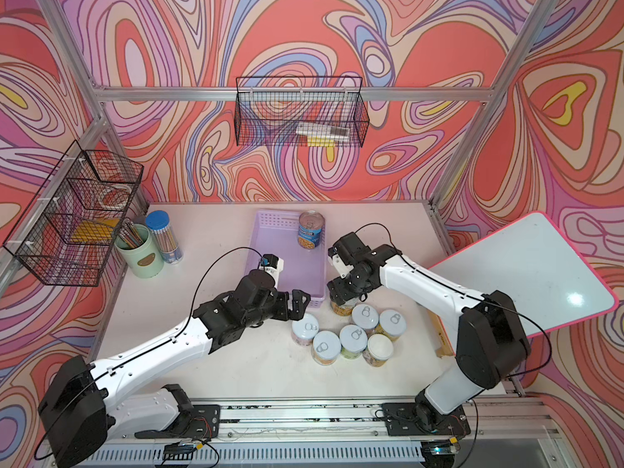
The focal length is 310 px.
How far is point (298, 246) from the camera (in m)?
1.095
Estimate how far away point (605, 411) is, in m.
0.630
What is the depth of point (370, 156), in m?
1.119
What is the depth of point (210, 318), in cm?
56.8
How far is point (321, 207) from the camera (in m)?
1.252
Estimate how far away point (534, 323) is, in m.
0.448
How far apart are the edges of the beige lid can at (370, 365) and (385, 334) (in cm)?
8.9
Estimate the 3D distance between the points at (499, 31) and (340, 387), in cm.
103.3
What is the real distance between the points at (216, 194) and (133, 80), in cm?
47.9
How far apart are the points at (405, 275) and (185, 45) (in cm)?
80.8
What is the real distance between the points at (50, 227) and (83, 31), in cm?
51.9
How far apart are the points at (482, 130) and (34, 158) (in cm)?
126.6
